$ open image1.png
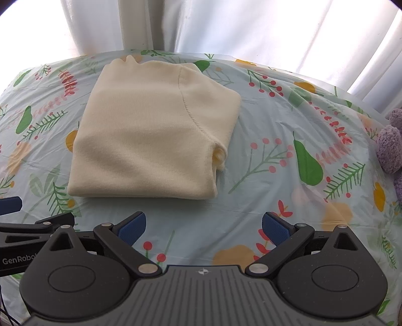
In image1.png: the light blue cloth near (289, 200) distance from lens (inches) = 9.8
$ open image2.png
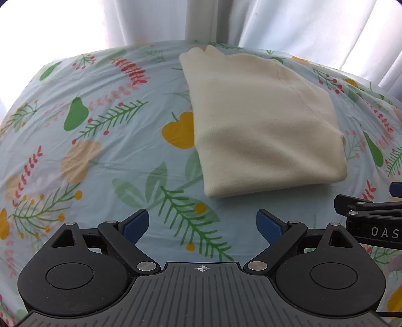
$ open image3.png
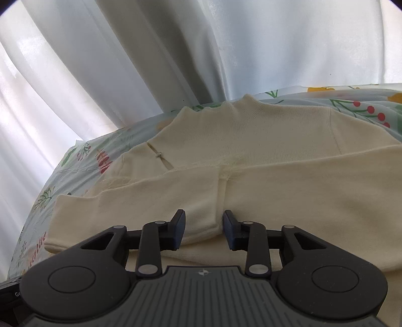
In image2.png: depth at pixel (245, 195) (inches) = 9.1
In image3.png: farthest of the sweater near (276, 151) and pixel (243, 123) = pixel (243, 123)
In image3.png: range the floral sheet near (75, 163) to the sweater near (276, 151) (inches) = 20.0
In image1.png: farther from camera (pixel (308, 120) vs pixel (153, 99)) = pixel (308, 120)
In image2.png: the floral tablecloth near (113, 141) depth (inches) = 10.3
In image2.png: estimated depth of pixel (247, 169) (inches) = 8.2
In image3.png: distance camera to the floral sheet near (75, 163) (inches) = 17.4
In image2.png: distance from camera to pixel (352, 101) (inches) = 12.7
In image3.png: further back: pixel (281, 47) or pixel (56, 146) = pixel (56, 146)
